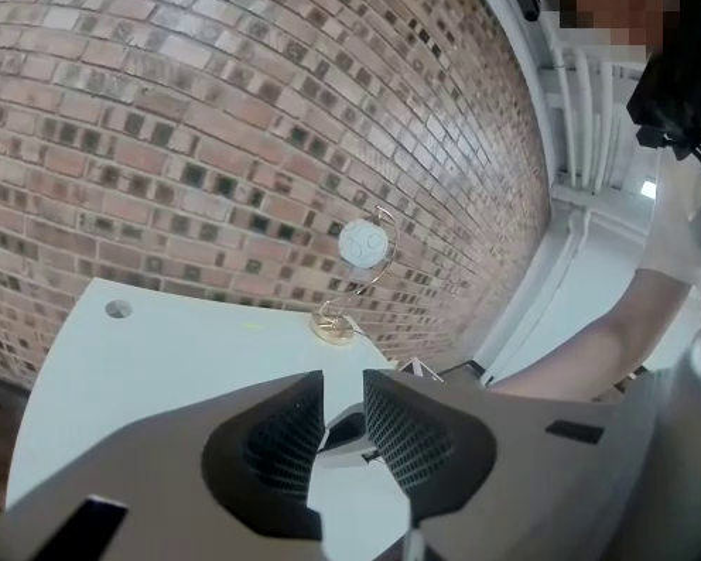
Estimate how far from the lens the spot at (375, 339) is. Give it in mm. 1098
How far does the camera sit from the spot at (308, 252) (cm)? 64.0
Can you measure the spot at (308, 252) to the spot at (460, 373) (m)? 2.925
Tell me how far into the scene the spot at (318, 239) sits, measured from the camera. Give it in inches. 25.0
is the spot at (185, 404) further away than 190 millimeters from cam Yes.
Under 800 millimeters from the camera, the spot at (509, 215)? No.
